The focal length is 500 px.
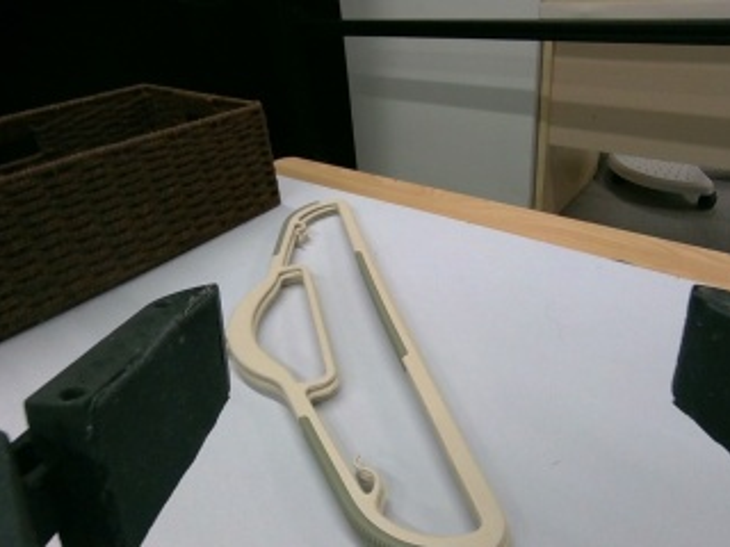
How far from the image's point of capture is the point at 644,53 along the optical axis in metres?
1.216

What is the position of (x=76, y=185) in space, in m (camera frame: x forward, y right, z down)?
(0.439, -0.243, -0.075)

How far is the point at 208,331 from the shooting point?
0.299 ft

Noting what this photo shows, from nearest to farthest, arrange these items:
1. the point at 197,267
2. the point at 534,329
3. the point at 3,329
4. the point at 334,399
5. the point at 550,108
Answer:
the point at 334,399 → the point at 534,329 → the point at 3,329 → the point at 197,267 → the point at 550,108

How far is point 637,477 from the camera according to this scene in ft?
0.821

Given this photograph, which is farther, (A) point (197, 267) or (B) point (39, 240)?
(A) point (197, 267)

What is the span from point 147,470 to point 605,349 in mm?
326

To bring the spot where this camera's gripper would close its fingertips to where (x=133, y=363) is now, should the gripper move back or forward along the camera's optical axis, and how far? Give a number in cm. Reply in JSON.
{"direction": "back", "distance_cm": 4.0}

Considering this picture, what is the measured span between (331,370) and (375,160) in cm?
163.4

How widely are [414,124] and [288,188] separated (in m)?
1.171

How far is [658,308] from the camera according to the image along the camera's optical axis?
14.11 inches

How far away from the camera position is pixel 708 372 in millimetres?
85

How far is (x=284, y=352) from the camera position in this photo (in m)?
0.377

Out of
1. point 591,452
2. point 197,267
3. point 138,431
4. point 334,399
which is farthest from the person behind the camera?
point 197,267

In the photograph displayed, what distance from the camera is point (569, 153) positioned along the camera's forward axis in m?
1.649

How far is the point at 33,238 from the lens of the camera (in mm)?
428

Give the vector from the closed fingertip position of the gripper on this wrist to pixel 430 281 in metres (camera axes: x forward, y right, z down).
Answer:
(0.319, 0.039, 0.000)

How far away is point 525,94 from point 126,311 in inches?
51.90

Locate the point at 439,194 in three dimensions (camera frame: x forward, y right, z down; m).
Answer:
(0.625, 0.095, -0.100)

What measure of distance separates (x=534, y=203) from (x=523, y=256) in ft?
4.058

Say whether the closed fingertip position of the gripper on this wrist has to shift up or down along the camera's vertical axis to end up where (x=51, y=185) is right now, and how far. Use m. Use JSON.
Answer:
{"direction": "up", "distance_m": 0.079}

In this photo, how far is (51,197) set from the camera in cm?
42.8

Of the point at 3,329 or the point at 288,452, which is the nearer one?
the point at 288,452

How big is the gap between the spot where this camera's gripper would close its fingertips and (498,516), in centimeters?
18.1

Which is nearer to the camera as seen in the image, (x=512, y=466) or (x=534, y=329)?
(x=512, y=466)

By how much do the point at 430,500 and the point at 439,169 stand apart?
1576 mm

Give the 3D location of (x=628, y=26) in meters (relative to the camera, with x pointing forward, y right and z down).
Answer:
(0.943, 0.526, -0.495)
